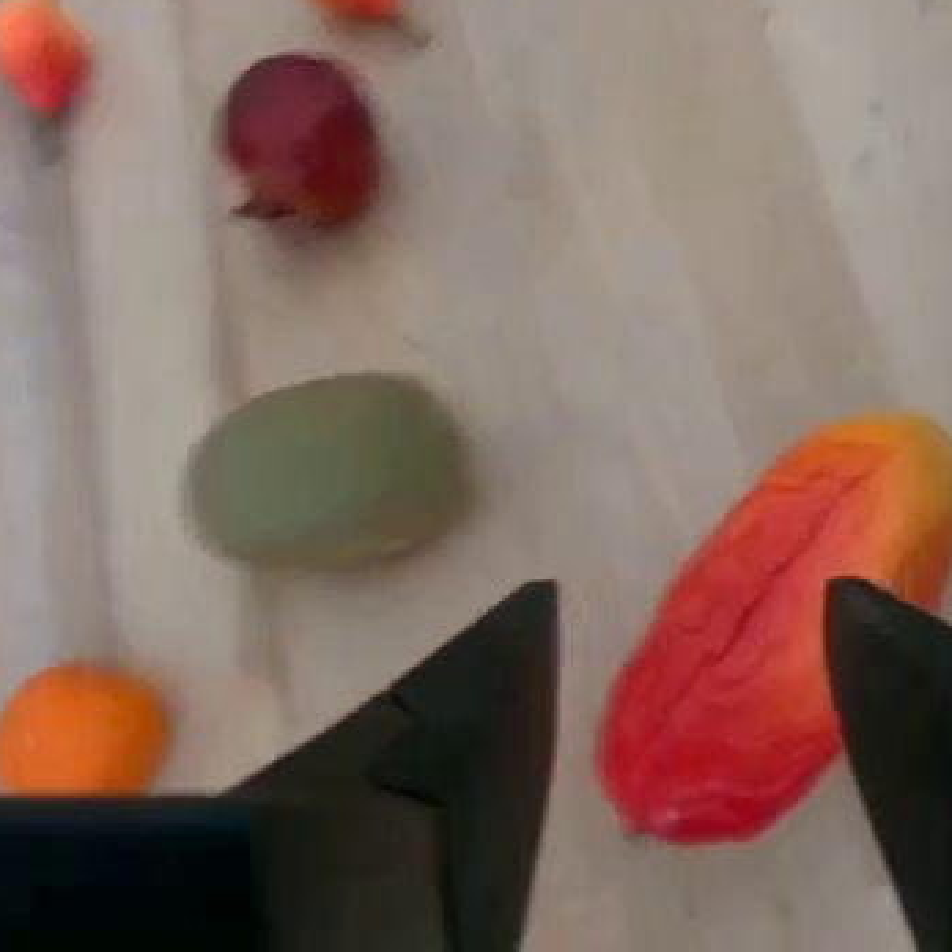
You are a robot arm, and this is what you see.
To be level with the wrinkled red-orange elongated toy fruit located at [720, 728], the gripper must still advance 53 millimeters.
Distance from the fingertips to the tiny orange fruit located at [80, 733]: 190 millimeters.
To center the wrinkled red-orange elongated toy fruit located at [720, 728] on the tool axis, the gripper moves 13 millimeters right and 57 millimeters down.
